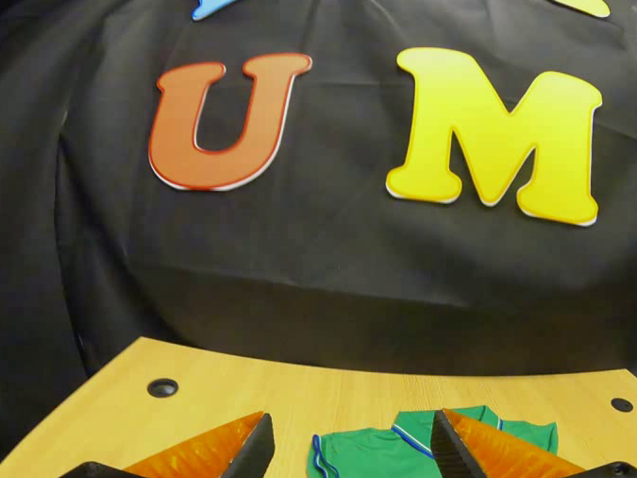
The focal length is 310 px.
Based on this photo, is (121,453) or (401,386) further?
(401,386)

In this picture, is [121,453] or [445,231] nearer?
[121,453]

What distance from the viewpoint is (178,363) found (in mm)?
457

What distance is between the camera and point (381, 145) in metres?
0.413

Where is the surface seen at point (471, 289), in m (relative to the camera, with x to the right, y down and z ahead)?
(0.247, 0.089, 0.437)

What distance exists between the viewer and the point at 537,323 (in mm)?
436

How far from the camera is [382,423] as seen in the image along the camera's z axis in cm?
35.4

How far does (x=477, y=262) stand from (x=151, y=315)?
60.5 centimetres

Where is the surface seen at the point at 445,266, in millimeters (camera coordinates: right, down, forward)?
(196, 46, 434)

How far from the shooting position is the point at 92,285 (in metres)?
0.523

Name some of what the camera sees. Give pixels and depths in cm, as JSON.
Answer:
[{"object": "table", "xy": [303, 394], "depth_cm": 42.2}]

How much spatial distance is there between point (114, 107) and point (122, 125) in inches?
2.39

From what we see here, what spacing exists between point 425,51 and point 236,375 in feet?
2.214

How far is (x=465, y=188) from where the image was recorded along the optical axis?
0.405 meters

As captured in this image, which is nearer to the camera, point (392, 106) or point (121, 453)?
point (121, 453)

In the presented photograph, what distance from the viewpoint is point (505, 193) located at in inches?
15.58

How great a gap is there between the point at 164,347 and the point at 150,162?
1.263 ft

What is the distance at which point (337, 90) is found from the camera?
40.9cm
